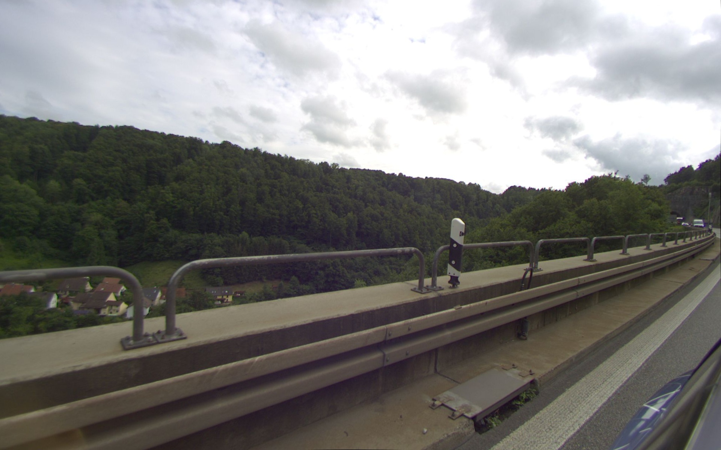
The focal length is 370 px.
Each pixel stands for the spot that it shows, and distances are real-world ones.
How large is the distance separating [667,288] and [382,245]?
331 inches

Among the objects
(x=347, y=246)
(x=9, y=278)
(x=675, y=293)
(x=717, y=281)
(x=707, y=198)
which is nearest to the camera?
(x=9, y=278)

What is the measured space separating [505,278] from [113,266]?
281 feet

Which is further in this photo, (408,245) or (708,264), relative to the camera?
(708,264)

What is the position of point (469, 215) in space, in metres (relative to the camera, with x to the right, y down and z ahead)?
(1.09, -0.05, 3.58)

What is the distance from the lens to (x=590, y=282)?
5.82m

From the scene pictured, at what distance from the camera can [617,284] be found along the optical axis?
7043 mm

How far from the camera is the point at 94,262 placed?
1787 millimetres

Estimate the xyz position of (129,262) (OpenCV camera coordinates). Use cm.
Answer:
(-114, 20, 188)

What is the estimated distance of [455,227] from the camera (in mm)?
3680

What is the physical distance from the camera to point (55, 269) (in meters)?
1.68

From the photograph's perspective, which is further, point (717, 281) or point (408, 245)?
point (717, 281)

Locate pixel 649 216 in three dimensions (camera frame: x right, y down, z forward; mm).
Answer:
(62863, -962, 79669)

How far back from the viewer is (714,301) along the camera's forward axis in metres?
7.42

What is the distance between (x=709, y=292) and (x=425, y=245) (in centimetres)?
884

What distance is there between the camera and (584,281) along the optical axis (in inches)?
215

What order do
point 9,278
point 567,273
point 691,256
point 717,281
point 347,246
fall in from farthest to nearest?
point 691,256
point 717,281
point 567,273
point 347,246
point 9,278

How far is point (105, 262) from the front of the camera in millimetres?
1815

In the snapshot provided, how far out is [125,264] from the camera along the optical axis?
6.06 ft

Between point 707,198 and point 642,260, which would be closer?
point 642,260

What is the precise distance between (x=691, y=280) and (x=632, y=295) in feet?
12.3

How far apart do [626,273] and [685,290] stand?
2.65 meters

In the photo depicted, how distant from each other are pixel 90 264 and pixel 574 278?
217 inches
